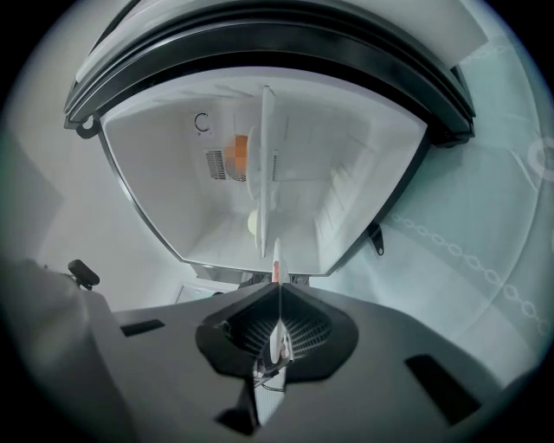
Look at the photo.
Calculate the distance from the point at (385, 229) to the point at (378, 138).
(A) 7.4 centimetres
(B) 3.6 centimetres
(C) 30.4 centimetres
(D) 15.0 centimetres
(D) 15.0 centimetres
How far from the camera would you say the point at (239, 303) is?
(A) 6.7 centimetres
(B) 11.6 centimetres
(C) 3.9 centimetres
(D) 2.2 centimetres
(A) 6.7 centimetres
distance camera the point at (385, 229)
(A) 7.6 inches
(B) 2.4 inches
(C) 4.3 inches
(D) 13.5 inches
(A) 7.6 inches
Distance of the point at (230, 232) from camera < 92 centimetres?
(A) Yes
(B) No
(A) Yes
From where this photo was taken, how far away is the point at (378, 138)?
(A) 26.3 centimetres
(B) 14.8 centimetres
(B) 14.8 centimetres
